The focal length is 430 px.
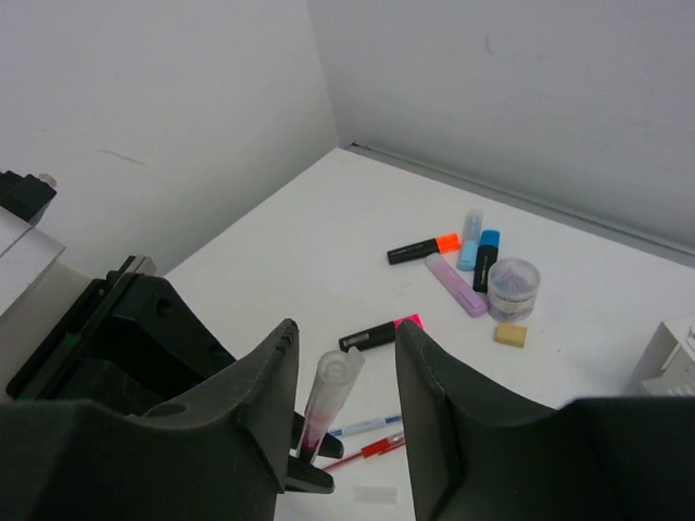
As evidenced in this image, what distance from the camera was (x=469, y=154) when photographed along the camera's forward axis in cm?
76.3

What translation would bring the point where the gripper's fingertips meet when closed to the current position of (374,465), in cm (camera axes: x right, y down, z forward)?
(2.4, 18.2, 28.6)

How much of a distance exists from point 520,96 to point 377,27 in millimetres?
281

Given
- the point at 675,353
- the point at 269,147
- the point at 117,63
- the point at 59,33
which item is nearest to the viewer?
the point at 675,353

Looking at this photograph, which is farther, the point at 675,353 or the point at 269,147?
the point at 269,147

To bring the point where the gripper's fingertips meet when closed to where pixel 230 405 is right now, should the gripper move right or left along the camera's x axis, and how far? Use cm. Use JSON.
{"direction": "left", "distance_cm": 2.0}

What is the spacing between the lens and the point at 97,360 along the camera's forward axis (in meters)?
0.147

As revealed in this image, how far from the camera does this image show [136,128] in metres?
0.675

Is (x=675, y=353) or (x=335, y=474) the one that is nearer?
(x=675, y=353)

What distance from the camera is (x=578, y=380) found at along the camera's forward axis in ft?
1.495

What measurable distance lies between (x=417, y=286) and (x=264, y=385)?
1.679 feet

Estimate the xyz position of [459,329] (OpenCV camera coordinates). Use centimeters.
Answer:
(13.2, 8.1, 52.8)

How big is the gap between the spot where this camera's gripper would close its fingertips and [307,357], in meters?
0.408

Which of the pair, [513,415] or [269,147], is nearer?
[513,415]

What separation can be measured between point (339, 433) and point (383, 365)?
0.096 m

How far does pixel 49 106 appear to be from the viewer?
0.583 m

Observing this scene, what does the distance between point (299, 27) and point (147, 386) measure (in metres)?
0.814

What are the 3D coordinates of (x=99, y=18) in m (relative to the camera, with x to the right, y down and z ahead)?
(-0.351, -0.339, 0.584)

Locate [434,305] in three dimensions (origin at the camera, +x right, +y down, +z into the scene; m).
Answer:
(0.107, 0.055, 0.561)

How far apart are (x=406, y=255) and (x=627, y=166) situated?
32.6 cm

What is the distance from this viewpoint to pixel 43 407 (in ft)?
0.114

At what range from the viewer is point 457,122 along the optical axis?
73.7cm

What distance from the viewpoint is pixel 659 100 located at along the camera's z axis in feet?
1.676

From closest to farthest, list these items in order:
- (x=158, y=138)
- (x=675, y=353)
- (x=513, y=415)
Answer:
(x=513, y=415) → (x=675, y=353) → (x=158, y=138)

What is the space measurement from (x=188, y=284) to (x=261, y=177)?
0.307 m

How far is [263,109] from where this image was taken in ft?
2.719

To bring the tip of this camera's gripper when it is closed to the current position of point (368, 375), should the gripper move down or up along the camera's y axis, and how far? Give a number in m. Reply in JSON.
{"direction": "down", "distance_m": 0.109}
